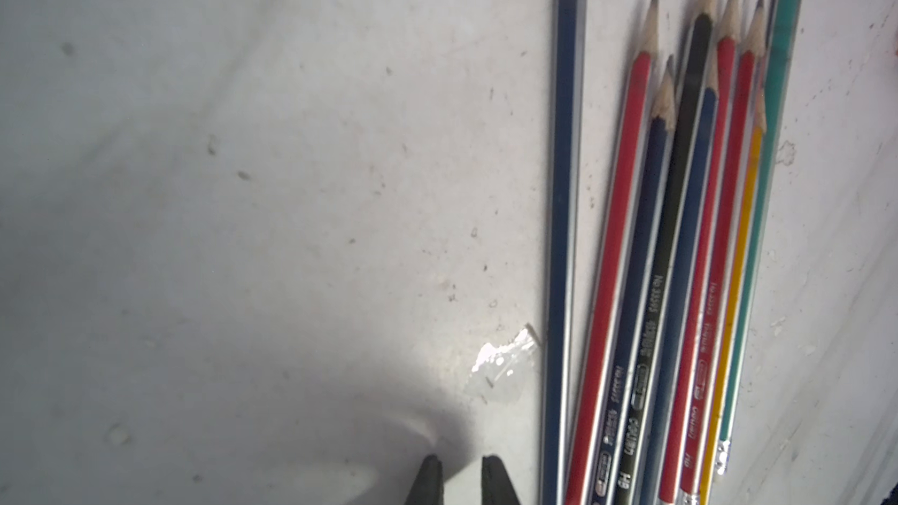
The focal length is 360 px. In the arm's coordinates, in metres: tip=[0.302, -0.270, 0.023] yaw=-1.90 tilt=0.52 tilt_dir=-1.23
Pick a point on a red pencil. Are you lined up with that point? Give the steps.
Red pencil: pixel (634, 113)
Going straight down, the gripper lands at: (468, 476)
Offset right in the image ≈ 0.052 m
Offset up in the image ≈ 0.090 m
Image right, in the arm's axes = (cos(yaw), sin(yaw)) = (cos(-1.90), sin(-1.90)) = (-0.323, -0.946)
Image up, in the arm's axes = (-sin(yaw), cos(yaw)) = (0.946, -0.323)
Move = offset right × image right + offset up × image up = 0.052 × (-0.323, -0.946) + 0.090 × (0.946, -0.323) = (0.068, -0.078) m
New position = tip + move = (0.302, -0.270) + (0.068, -0.078) = (0.370, -0.348) m
Length of the move = √(0.068² + (-0.078)²) = 0.103 m
Lined up (within 0.02 m)? 0.103 ≥ 0.02, so no
